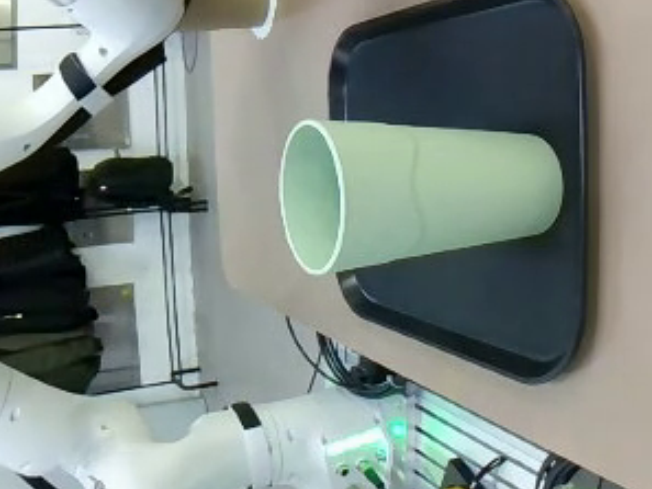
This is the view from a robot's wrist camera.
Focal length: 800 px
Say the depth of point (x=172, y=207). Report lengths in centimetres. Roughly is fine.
approx. 390 centimetres
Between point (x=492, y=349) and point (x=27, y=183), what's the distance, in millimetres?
approx. 3464 millimetres
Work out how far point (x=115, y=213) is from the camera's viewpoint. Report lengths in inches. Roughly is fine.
approx. 152 inches
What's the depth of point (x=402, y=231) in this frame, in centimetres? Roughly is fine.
approx. 43 centimetres
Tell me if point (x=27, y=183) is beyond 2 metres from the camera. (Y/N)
Y
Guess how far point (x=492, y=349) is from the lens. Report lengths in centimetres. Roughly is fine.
approx. 56 centimetres
